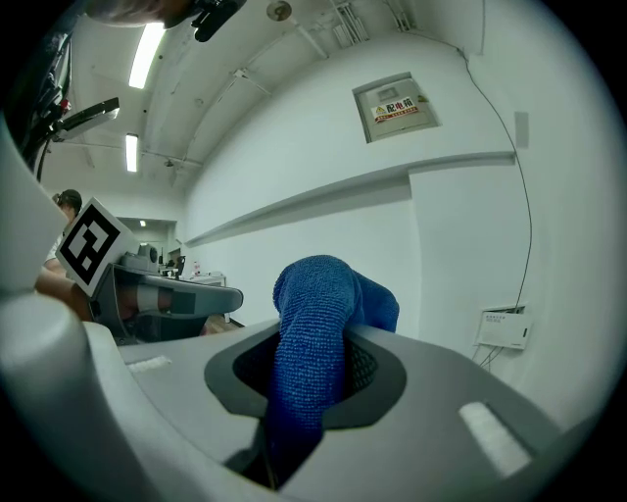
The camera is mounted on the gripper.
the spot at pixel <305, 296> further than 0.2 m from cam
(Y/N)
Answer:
N
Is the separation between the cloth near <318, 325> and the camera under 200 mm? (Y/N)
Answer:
Y
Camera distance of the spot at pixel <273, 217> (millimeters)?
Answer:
Roughly 1499 mm.
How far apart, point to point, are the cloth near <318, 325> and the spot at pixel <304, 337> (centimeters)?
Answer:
Roughly 1.0 cm in a straight line.
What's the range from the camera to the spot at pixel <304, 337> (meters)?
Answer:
I'd estimate 0.070 m.
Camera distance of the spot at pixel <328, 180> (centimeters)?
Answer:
The depth is 94.4 cm.
